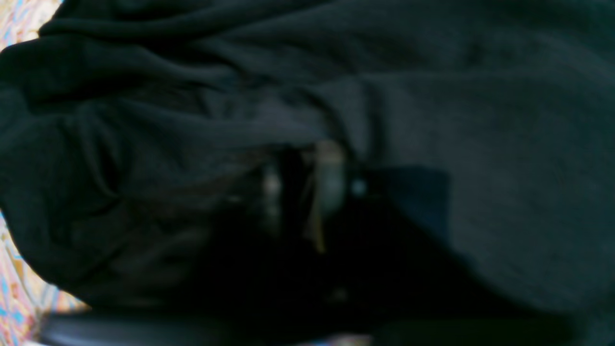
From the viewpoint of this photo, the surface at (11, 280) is 12.7 centimeters away.
